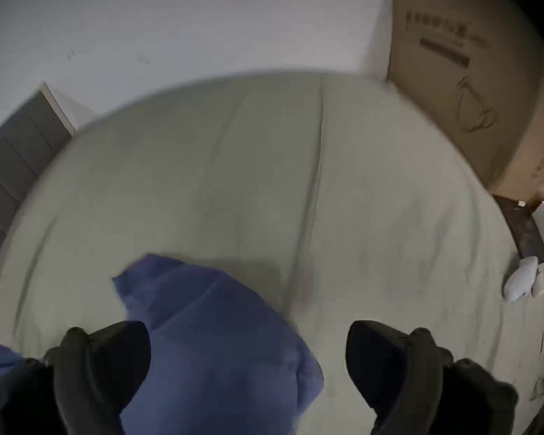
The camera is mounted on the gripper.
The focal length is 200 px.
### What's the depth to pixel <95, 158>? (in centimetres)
35.9 centimetres

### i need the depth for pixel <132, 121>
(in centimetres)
44.6 centimetres

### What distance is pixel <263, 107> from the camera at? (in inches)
14.9 inches

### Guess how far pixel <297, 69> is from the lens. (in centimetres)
54.7 centimetres

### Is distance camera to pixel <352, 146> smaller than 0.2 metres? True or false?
false

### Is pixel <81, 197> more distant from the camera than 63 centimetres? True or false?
false

